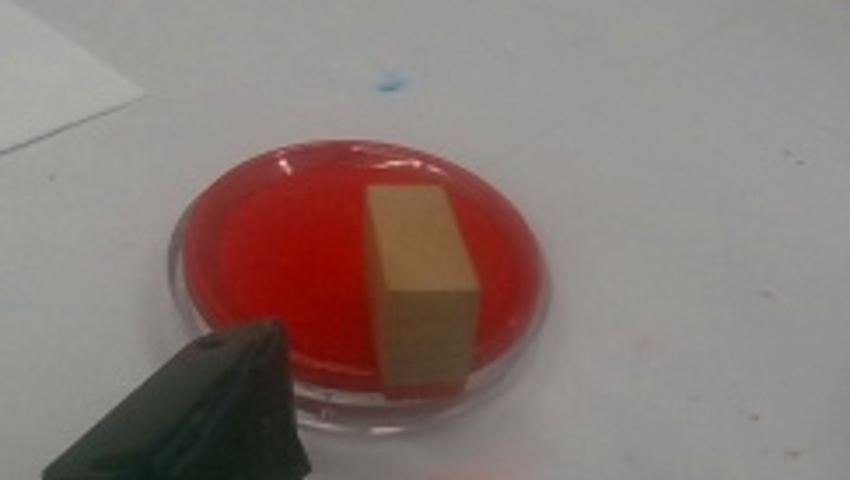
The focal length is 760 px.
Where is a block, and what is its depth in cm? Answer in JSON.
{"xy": [418, 285], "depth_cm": 12.0}
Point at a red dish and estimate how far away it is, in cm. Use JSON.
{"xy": [288, 250], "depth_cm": 16.1}
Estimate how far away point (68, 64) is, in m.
0.210
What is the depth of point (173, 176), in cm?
18.8
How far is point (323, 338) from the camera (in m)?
0.145
